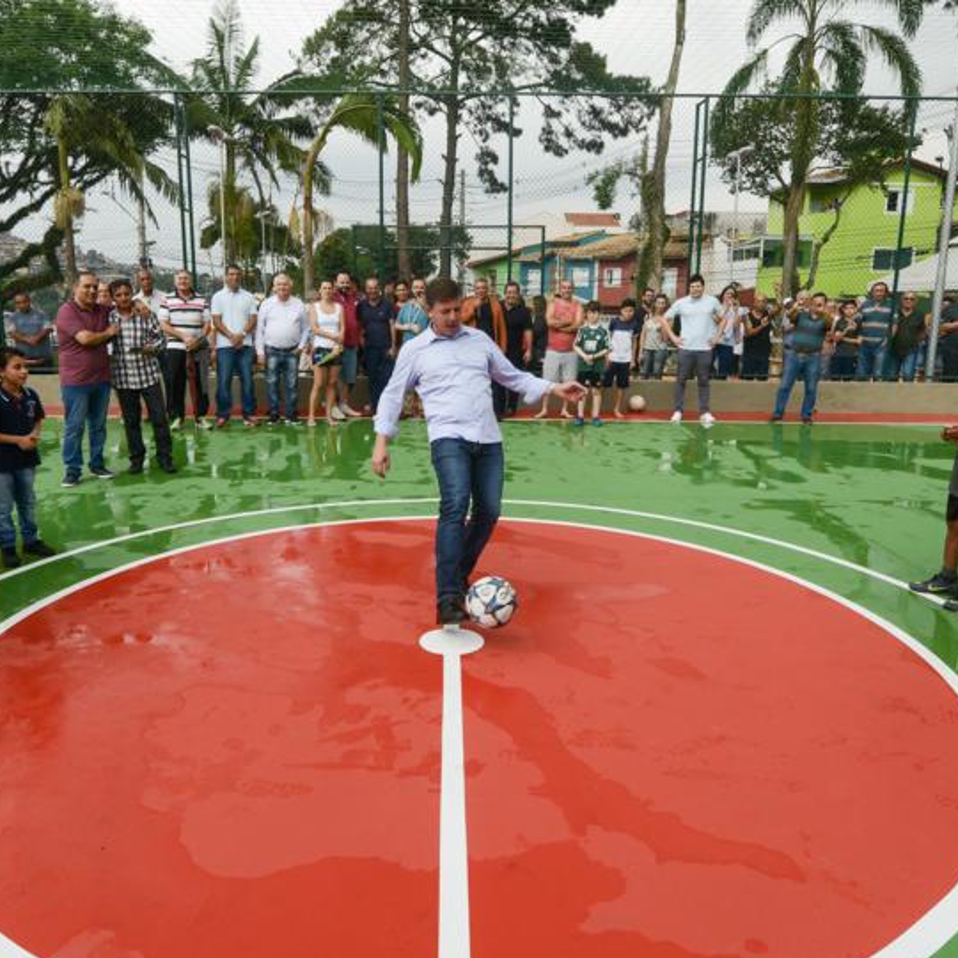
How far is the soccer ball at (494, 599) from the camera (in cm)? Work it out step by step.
Edges: (491, 575), (491, 629)
Real span ≈ 29.9 cm
Span in the image = 629 - 575 = 54 px
Focal length ≈ 940 px
Distance = focal length * real span / span in the image = 940 * 29.9 / 54 = 520.5 cm
